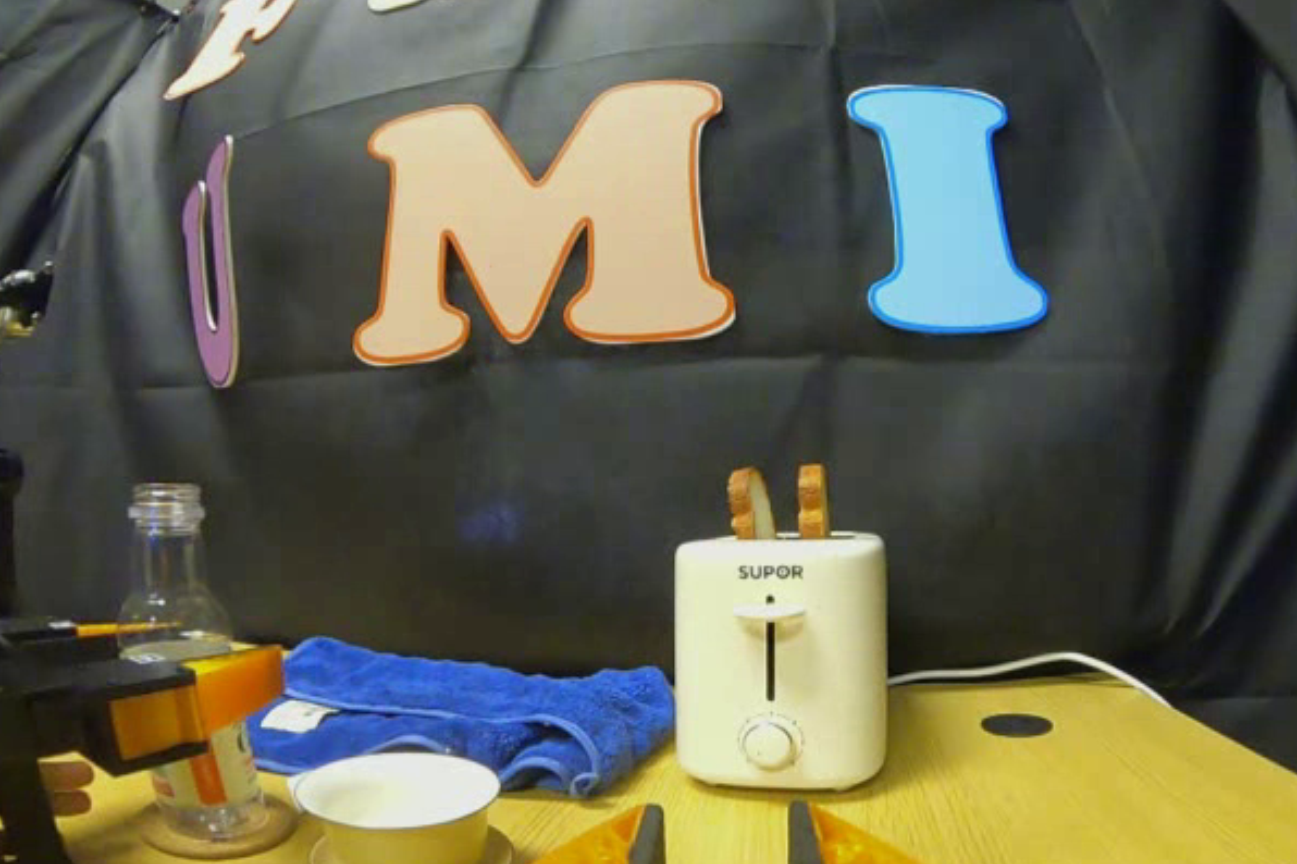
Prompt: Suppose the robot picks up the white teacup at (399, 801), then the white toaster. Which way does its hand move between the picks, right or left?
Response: right

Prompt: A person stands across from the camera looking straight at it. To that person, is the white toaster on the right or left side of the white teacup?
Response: left

